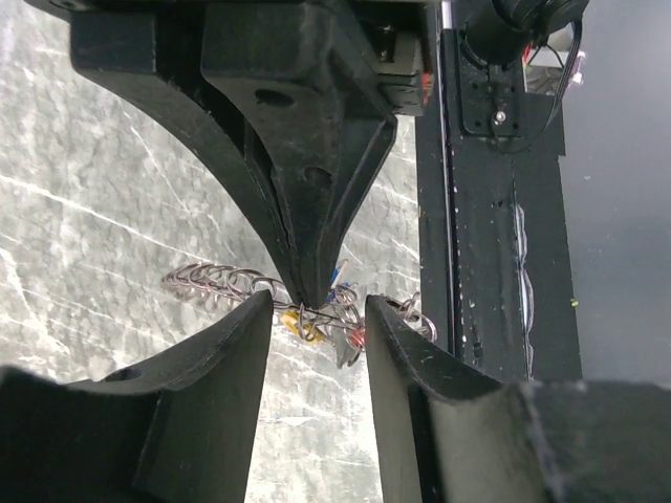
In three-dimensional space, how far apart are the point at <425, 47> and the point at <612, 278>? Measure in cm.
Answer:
It's about 40 cm.
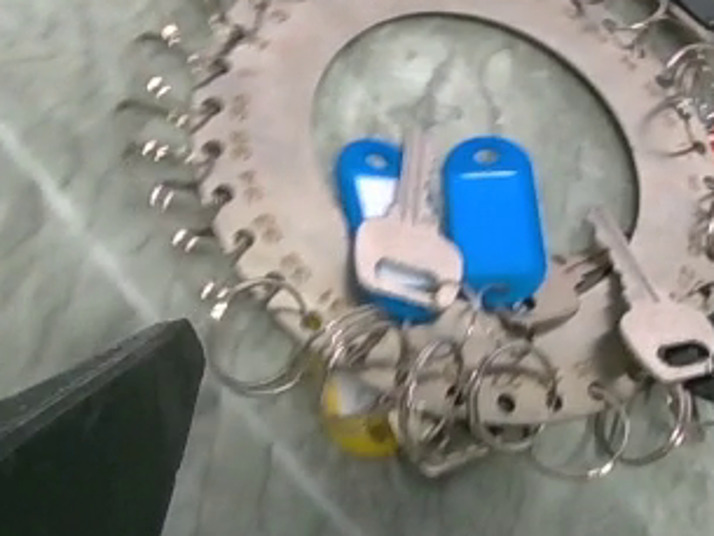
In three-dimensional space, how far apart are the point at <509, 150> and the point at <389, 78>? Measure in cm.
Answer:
It's about 4 cm.
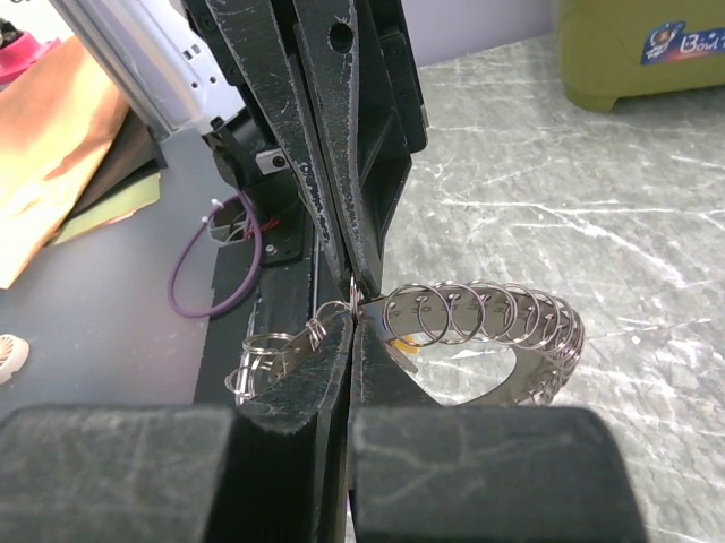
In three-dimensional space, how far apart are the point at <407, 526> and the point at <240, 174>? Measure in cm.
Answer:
It's about 49 cm.
